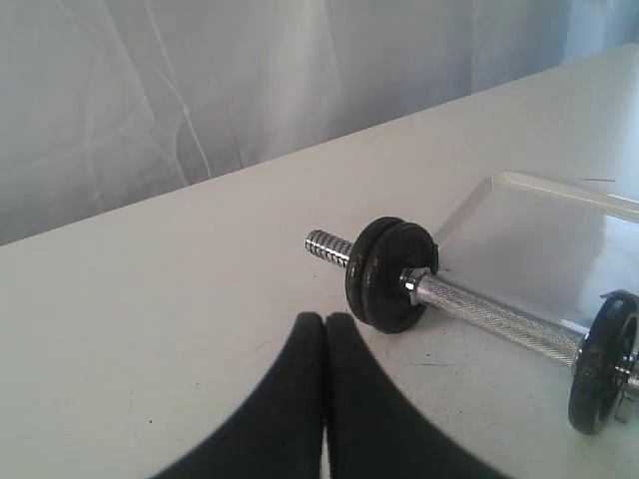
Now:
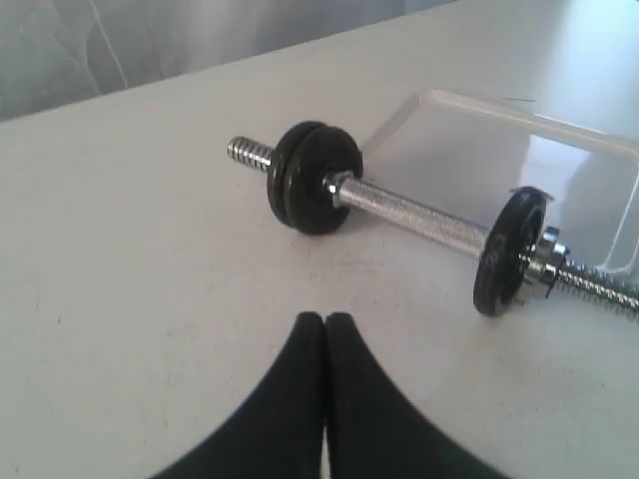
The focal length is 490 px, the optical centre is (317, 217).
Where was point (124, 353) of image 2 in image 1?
hidden
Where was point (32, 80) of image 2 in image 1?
[128, 173]
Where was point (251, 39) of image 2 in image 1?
[322, 126]
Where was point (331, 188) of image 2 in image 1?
[409, 285]
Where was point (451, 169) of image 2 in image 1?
[532, 259]
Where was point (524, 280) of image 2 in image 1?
[624, 396]
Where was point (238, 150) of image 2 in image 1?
[315, 243]
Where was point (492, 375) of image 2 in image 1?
out of view
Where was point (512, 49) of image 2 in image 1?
[587, 127]
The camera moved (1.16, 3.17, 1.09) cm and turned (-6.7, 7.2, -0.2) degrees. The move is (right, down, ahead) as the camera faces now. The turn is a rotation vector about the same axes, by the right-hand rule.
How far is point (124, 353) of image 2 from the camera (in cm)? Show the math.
Match in image 1: hidden, so can't triangulate
Depth by eye ≈ 34.4 cm
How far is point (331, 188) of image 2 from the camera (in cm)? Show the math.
Match in image 1: (409, 285)
Lens distortion: small
Without the rotation = (409, 285) rotated by (6.7, -7.2, 0.2) degrees = (346, 227)
Parallax in y = 227 - 188 = 39 px
Pixels from centre = 227 - 217 = 10 px
Depth = (focal length * move down - pixels from centre * move ahead) / parallax = (490 * 3.17 - 10 * 1.09) / 39 = (1553.3 - 10.9) / 39 = 1542.4 / 39 = 39.5 cm
